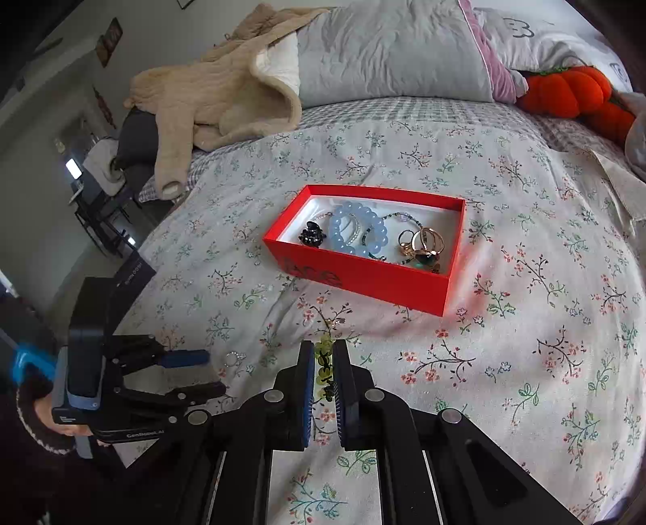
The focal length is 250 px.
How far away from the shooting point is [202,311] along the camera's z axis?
0.296 m

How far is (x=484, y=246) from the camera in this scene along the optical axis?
0.213 m

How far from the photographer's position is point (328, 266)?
0.221 metres

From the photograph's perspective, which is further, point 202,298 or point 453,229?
point 202,298

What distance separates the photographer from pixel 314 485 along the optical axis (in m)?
0.135

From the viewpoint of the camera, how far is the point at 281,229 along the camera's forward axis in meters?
0.256

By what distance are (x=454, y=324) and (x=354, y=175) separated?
0.308 meters

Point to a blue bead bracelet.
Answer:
(357, 234)

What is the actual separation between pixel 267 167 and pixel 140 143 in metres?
0.958

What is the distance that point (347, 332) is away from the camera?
21.1 centimetres

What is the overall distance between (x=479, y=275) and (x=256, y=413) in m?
0.220

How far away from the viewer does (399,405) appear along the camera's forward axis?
0.071 m

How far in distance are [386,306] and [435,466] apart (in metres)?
0.170

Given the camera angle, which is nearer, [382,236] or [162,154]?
[382,236]

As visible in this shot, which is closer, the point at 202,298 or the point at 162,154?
the point at 202,298

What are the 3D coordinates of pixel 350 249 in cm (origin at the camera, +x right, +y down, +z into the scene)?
(2.3, -3.0, 21.1)

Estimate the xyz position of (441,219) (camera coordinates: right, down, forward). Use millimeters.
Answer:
(106, -59, 203)

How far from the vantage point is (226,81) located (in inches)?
27.20

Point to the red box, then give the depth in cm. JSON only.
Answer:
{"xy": [363, 279], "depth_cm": 20.8}
